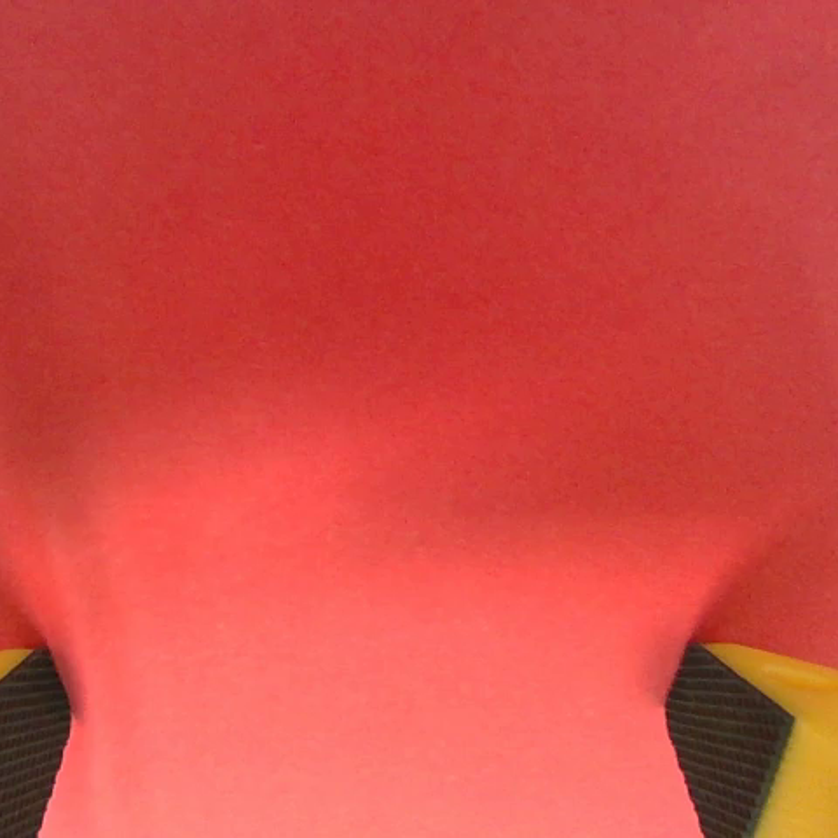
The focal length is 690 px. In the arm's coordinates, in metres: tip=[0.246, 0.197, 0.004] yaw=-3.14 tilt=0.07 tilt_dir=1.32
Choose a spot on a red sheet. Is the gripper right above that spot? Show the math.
Red sheet: pixel (360, 374)
Where the gripper would land: (365, 680)
Offset right in the image: about 0.000 m
Offset up in the image: about 0.048 m
Image right, in the arm's axes = (cos(yaw), sin(yaw)) = (cos(-3.14), sin(-3.14)) = (-1.000, -0.002)
Image up, in the arm's axes = (-sin(yaw), cos(yaw)) = (0.002, -1.000)
Move = offset right * image right + offset up * image up = 0.000 * (-1.000, -0.002) + 0.048 * (0.002, -1.000) = (0.000, -0.048) m
New position = tip + move = (0.246, 0.197) + (0.000, -0.048) = (0.246, 0.149) m
Length of the move = sqrt(0.000^2 + (-0.048)^2) = 0.048 m
Lined up (within 0.02 m)? 0.048 >= 0.02, so no
